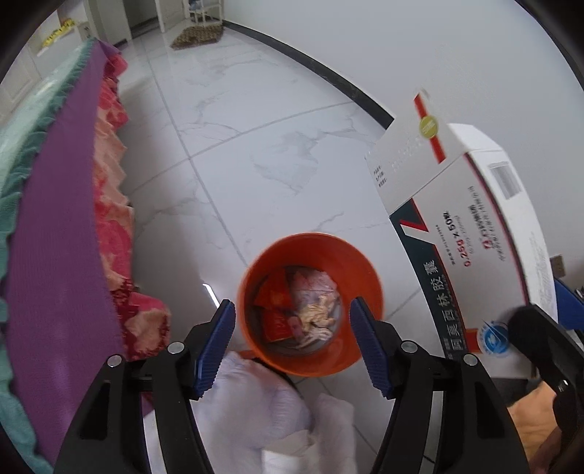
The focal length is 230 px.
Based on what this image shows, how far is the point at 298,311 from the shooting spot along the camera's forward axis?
52.1 cm

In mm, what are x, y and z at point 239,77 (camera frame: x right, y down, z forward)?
(-262, -881, 869)

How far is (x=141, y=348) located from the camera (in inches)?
10.10

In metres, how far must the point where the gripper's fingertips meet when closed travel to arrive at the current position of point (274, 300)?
0.39

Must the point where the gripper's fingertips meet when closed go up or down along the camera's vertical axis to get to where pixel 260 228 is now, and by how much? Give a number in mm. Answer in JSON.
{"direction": "up", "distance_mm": 98}

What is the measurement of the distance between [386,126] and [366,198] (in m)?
0.42

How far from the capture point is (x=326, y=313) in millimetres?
519

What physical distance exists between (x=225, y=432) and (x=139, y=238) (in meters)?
0.64

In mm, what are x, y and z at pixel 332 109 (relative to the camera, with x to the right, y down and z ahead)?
(181, -616, 827)

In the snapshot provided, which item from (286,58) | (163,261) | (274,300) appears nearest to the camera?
(274,300)

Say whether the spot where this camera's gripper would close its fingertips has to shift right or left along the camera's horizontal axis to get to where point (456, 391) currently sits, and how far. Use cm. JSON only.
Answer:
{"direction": "right", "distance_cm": 5.6}

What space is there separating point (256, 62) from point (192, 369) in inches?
56.10

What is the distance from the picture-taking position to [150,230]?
59.5cm

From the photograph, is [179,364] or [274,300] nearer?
[179,364]

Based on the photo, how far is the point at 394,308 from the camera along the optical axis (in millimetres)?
593

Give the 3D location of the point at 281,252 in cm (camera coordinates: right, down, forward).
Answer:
(-1.6, 0.3, 37.0)

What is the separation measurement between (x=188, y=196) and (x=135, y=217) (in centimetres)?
20.2

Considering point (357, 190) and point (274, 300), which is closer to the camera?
point (274, 300)

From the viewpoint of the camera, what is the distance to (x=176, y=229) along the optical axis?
60.4 cm

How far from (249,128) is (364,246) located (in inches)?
23.21

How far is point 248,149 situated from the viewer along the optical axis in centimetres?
71.2

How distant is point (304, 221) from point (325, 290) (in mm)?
220

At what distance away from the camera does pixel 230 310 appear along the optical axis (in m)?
0.11

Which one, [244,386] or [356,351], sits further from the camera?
[356,351]

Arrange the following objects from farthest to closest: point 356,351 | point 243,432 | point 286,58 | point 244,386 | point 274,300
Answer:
1. point 286,58
2. point 274,300
3. point 356,351
4. point 244,386
5. point 243,432

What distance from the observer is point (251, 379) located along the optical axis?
0.833ft

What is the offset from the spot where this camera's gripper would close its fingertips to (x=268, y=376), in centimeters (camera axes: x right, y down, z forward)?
(-3.3, 15.0, 16.2)
